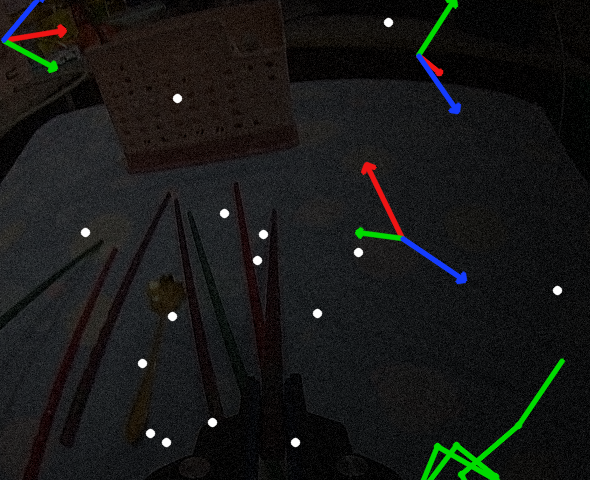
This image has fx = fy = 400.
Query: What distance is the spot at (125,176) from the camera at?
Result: about 397 millimeters
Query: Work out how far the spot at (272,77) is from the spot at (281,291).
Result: about 210 millimeters
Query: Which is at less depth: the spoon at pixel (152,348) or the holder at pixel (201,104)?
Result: the spoon
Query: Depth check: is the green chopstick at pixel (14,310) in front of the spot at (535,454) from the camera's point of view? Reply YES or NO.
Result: NO
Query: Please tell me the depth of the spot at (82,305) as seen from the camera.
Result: about 269 millimeters
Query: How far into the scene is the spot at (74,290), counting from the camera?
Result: about 282 millimeters
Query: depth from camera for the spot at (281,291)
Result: about 260 millimeters
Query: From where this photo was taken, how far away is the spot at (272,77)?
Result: about 354 millimeters
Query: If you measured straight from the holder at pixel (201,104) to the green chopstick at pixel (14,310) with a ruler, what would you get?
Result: about 249 millimeters
